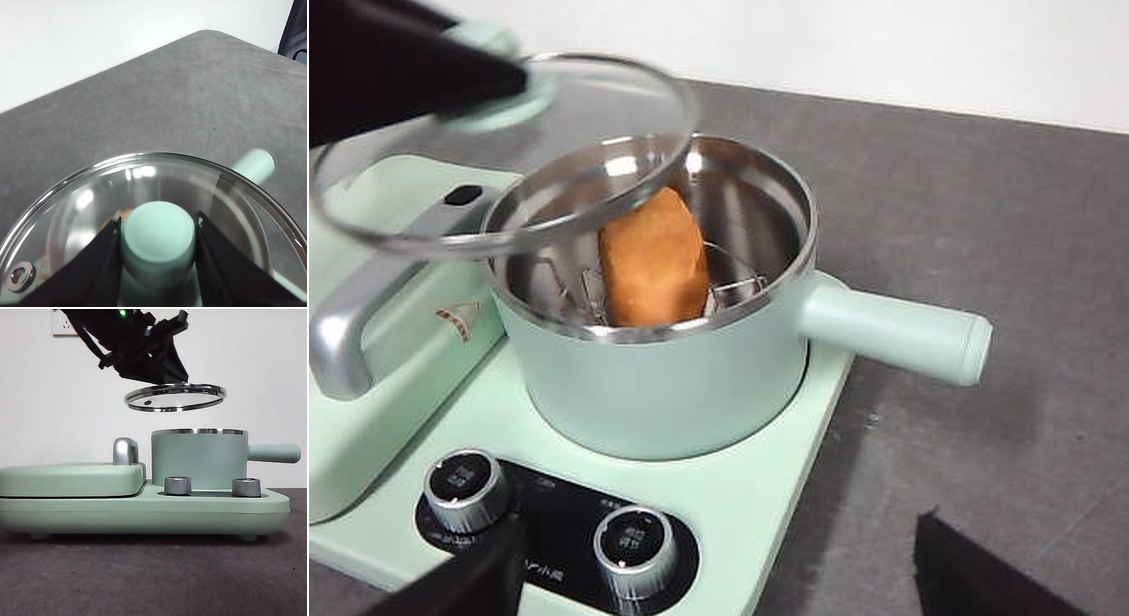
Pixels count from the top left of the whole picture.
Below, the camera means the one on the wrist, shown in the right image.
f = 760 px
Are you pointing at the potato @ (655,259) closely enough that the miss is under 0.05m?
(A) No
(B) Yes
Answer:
B
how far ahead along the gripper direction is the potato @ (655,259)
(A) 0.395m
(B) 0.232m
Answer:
B
